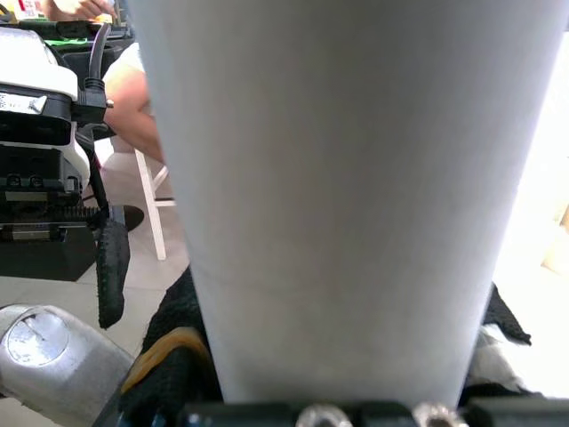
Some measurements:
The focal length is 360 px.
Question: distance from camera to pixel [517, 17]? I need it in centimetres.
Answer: about 4.3 centimetres

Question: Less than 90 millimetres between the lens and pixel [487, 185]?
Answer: yes

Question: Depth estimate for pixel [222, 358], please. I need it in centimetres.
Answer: about 6.7 centimetres

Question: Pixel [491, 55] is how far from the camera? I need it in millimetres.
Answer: about 45 millimetres

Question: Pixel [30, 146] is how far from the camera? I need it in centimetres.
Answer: about 17.2 centimetres

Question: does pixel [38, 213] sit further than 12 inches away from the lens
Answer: no

